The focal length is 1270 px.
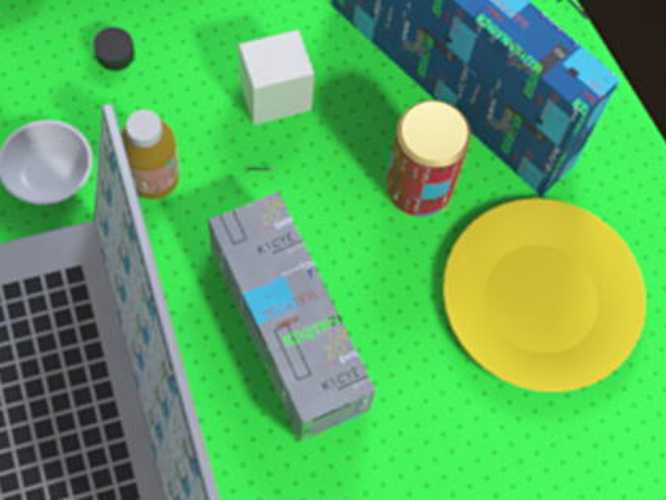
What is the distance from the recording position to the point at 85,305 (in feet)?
3.821

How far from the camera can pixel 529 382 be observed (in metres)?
1.153

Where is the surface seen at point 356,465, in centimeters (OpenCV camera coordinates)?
(2.2, 19.3, 113.6)

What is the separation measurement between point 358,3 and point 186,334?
37.0 cm

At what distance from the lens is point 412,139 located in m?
1.123

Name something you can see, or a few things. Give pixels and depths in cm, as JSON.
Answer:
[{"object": "can", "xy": [427, 158], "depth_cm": 111.7}, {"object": "block", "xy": [275, 77], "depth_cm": 119.3}, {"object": "laptop", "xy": [34, 422], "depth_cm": 112.3}, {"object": "box", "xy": [291, 317], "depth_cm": 111.2}]

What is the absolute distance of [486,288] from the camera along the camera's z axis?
120.1 cm

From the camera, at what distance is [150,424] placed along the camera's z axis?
1096 millimetres

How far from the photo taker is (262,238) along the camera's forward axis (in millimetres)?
1137

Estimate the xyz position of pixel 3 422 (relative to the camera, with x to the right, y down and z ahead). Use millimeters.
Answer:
(-286, 150, 1121)

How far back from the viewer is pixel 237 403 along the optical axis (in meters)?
1.152

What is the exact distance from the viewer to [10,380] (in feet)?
3.725
